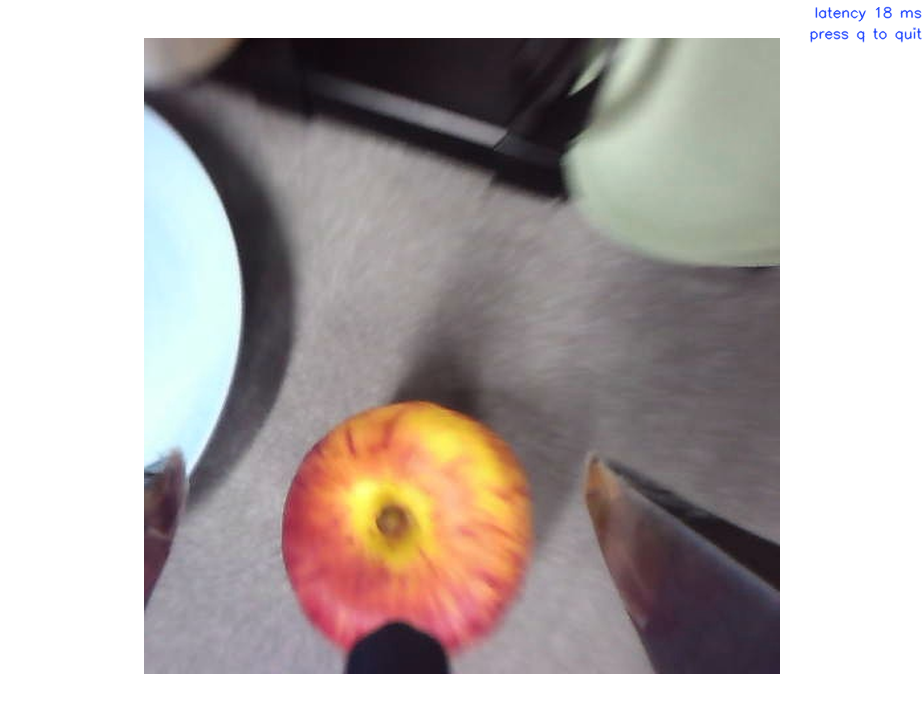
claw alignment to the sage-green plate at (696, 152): 93 mm right and 64 mm up
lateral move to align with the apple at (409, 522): 6 mm right
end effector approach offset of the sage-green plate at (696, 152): 74 mm
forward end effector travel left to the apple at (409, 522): 12 mm
